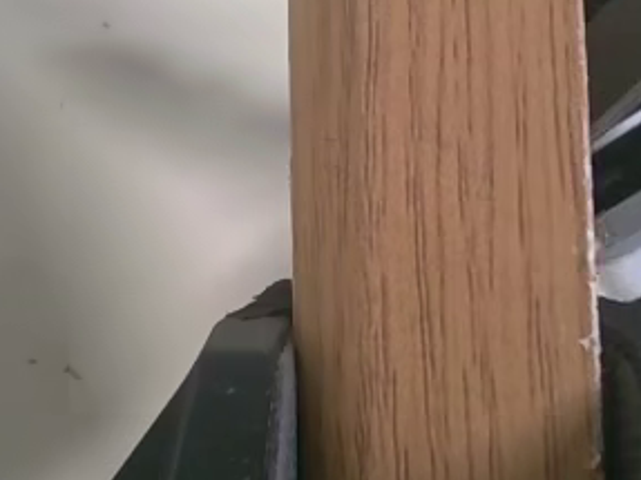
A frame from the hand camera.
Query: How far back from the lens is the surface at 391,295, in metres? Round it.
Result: 0.08 metres.
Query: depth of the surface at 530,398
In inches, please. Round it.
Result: 3 inches.
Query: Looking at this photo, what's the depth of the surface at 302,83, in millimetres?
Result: 92 millimetres.
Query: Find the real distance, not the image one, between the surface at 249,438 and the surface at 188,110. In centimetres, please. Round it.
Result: 26 centimetres.
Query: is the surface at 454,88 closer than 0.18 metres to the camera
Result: Yes.
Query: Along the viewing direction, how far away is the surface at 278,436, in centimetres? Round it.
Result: 8 centimetres.
